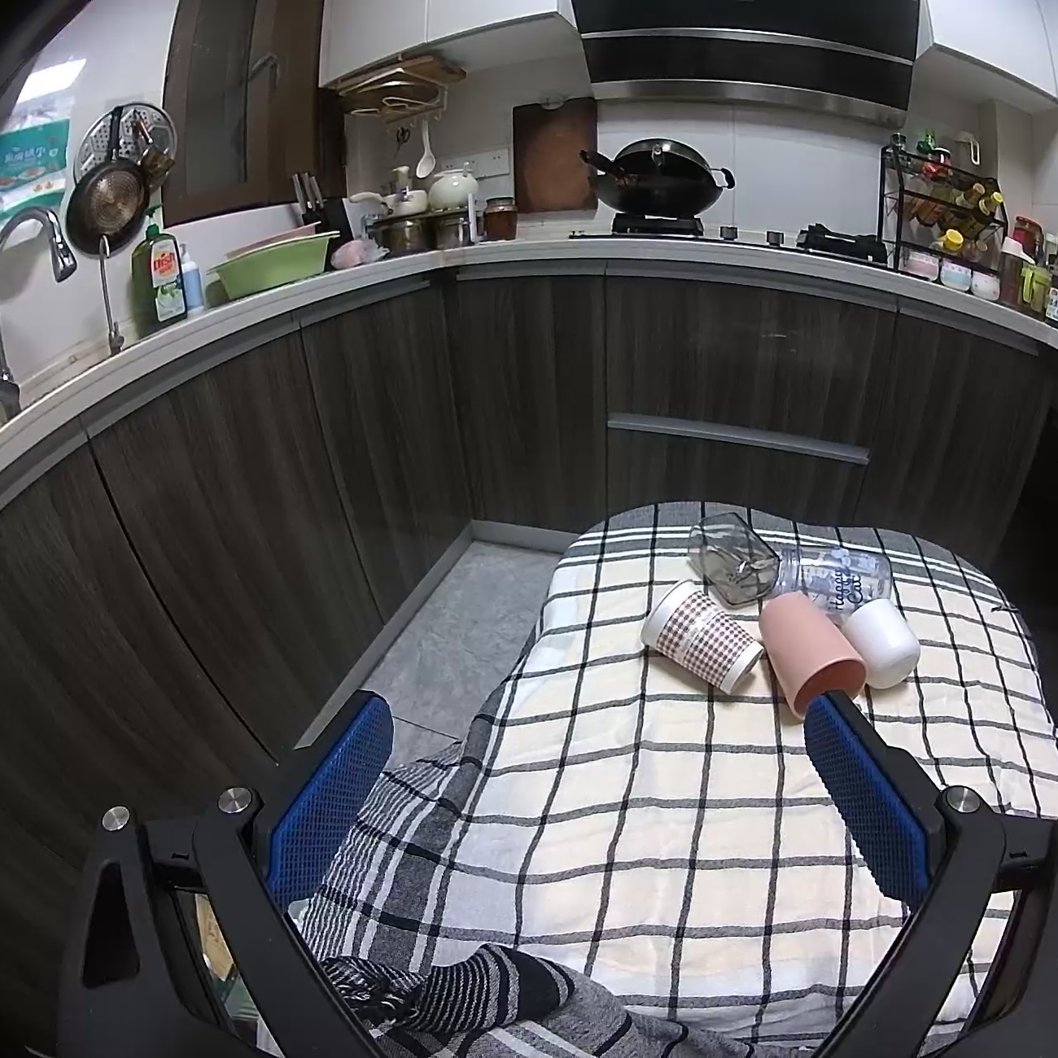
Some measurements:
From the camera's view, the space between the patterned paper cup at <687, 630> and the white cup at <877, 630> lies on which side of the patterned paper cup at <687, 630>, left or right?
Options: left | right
right
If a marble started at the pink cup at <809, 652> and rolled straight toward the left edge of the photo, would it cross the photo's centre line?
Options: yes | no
yes
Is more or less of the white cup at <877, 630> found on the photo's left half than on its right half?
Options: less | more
less
